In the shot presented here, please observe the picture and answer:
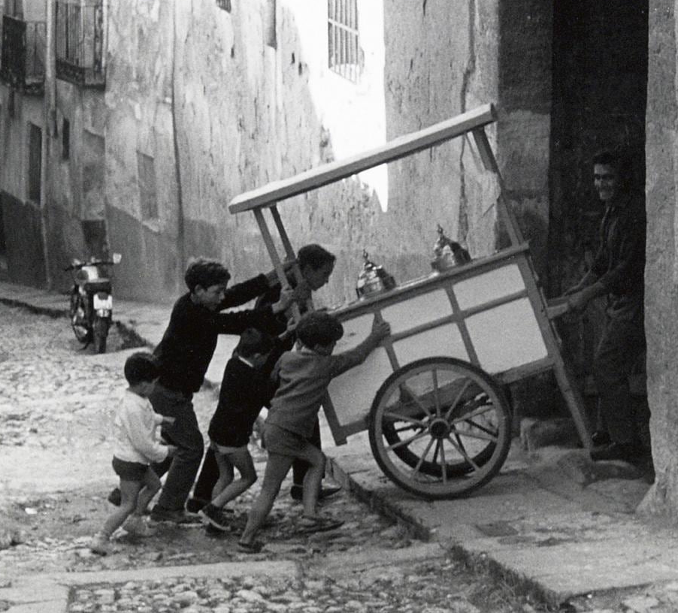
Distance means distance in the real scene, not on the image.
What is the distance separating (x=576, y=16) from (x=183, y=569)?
3419mm

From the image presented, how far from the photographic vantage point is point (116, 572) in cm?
678

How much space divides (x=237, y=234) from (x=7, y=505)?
6.83m

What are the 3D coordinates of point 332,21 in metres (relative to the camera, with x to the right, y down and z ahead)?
(-0.04, -1.93, 11.47)

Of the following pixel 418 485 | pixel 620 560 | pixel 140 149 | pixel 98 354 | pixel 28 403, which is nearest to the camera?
pixel 620 560

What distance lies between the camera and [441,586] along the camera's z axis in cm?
637

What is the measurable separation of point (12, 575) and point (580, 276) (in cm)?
320

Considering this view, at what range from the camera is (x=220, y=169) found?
618 inches

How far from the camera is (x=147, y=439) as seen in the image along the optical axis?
7.13m

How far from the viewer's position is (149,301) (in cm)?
1846

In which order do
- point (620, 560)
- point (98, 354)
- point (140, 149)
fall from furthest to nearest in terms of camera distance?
1. point (140, 149)
2. point (98, 354)
3. point (620, 560)

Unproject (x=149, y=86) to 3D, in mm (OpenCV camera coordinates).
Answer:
(-2062, -2398, 18530)

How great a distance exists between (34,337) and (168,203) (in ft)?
7.53

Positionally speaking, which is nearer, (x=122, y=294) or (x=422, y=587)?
(x=422, y=587)

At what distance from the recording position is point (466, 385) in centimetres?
721

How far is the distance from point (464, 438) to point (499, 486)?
0.84m

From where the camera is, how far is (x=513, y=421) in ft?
25.4

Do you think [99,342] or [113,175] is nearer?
[99,342]

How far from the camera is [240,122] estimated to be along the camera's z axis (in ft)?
48.7

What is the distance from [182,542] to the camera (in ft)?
24.2

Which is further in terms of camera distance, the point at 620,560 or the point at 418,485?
the point at 418,485

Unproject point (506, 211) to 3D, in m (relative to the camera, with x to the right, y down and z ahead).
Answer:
(0.73, -0.41, 7.39)

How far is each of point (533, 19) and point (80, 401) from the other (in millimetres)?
4627
